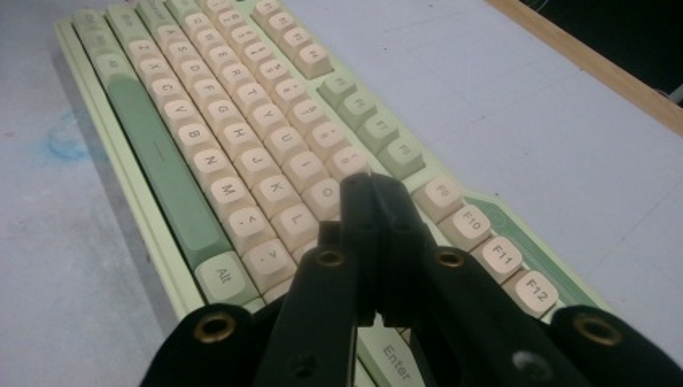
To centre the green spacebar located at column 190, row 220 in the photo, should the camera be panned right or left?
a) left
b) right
a

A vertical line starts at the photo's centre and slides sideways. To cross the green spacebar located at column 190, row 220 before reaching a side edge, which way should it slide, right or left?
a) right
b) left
b

